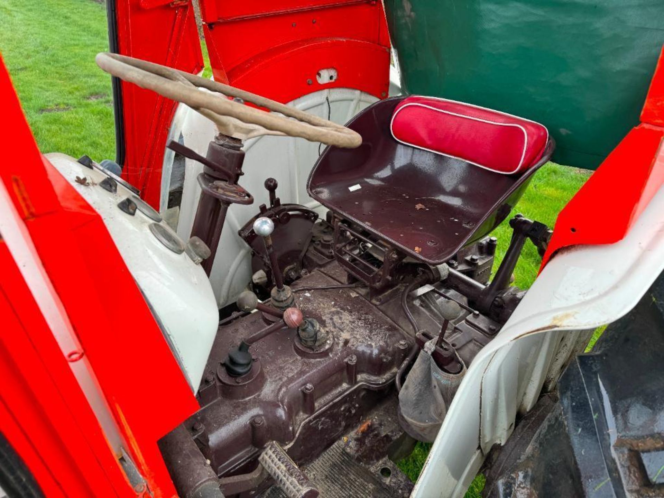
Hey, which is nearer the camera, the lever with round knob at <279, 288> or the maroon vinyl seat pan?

It's the lever with round knob.

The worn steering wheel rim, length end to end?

I make the worn steering wheel rim about 0.42m.

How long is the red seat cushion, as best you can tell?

About 0.34m, I think.

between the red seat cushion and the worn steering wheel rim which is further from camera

The red seat cushion is the more distant one.

